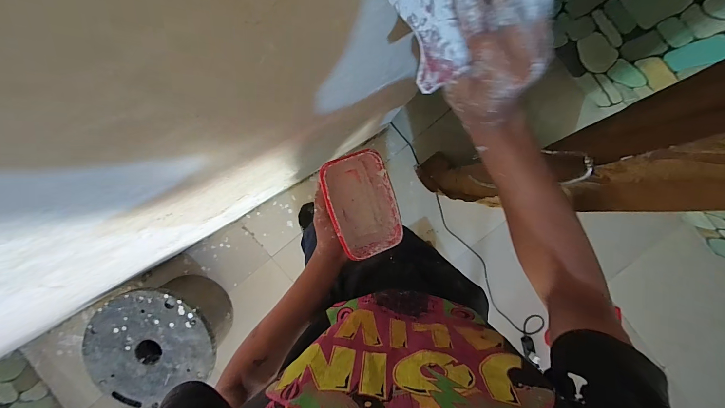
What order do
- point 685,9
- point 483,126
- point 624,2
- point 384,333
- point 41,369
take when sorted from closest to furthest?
1. point 483,126
2. point 384,333
3. point 685,9
4. point 624,2
5. point 41,369

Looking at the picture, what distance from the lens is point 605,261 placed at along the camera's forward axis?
2.03 meters

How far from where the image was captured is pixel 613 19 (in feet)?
3.61

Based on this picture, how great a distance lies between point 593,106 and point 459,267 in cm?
98.5

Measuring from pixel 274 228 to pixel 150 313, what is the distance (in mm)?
584

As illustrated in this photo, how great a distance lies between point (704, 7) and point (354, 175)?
1.15 meters

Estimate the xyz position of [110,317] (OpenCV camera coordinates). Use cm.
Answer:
(-93.9, 42.5, 114.5)

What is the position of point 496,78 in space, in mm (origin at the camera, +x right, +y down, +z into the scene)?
(101, -94, 230)

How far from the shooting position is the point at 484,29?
0.21 m

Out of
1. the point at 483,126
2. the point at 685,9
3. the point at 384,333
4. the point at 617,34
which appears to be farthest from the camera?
the point at 617,34

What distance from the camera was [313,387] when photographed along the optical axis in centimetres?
27.3

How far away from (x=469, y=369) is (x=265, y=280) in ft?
4.42

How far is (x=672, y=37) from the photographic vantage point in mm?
994

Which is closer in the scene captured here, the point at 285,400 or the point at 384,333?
the point at 285,400

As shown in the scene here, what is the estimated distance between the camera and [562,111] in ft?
5.10

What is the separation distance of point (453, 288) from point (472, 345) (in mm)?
197

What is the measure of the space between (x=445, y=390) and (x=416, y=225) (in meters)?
1.30

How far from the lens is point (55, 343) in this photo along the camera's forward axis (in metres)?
1.49

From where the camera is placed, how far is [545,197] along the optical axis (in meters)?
0.33

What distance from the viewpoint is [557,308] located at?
0.35 meters

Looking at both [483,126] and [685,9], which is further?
[685,9]

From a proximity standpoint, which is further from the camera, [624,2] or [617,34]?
[617,34]

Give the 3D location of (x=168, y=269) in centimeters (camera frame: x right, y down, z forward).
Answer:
(-96.6, 32.6, 152.5)
